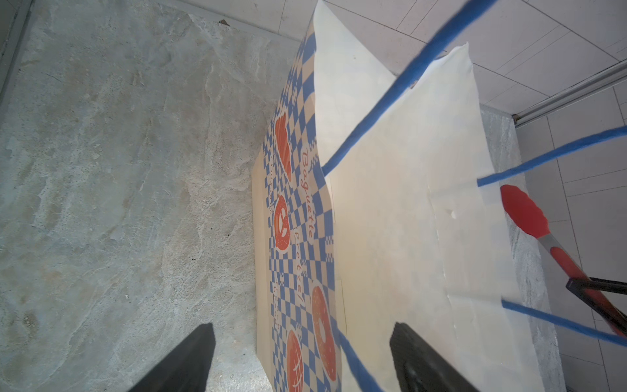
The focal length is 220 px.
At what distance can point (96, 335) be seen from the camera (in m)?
0.270

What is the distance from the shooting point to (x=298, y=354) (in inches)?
6.59

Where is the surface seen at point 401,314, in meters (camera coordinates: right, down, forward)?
(0.107, 0.111, 0.240)

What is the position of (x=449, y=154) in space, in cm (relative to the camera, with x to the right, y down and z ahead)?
(12.4, -4.1, 18.6)

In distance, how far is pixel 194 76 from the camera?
0.373 m

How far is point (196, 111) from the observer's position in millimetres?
363

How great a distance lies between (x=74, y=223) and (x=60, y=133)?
11.9cm

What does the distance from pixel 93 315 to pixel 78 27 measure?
0.391m

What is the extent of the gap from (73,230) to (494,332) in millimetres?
454

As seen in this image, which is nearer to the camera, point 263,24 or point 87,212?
point 87,212

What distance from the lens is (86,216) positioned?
28.8 cm

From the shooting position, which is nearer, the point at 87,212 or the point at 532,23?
the point at 87,212

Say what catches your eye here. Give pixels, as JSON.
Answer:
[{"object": "blue cord handle", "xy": [353, 367]}]

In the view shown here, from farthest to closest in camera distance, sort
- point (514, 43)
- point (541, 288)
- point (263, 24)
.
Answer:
point (541, 288) → point (514, 43) → point (263, 24)

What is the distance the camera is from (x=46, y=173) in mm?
283

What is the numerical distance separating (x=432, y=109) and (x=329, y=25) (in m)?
0.119

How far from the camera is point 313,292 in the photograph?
0.443ft

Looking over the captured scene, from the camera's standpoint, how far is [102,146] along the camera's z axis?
30.9 centimetres
